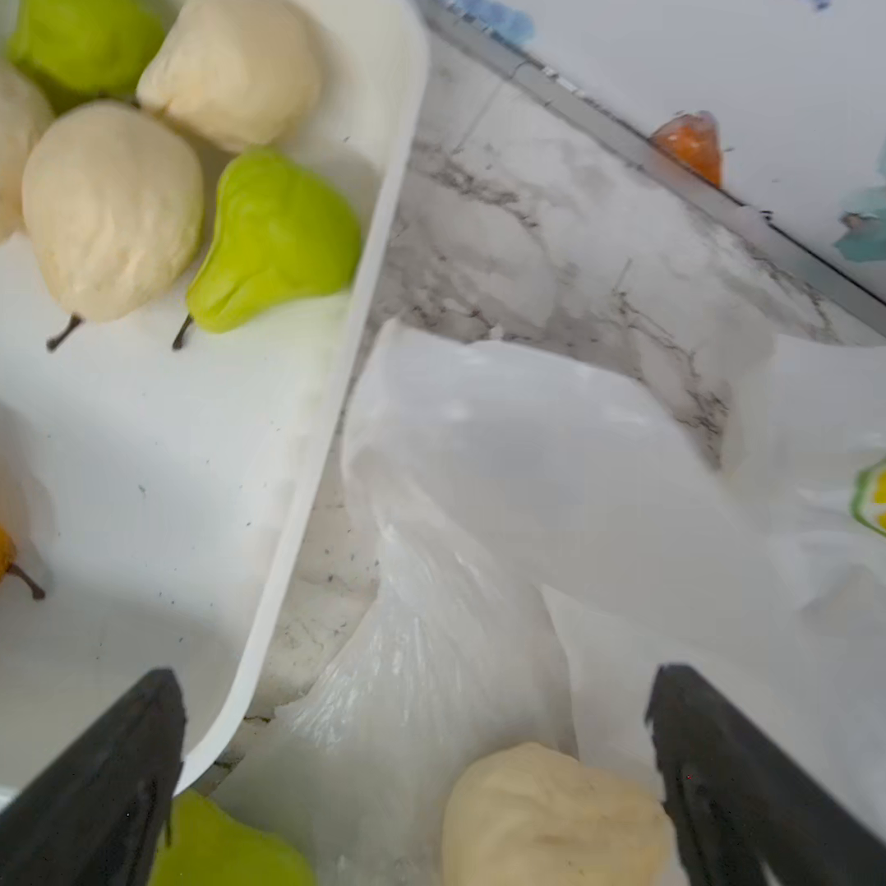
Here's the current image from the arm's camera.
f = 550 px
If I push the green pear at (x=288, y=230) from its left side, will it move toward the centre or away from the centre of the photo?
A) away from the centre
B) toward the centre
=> B
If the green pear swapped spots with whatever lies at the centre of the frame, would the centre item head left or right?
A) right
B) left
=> B
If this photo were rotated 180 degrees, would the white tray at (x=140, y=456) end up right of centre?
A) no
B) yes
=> B
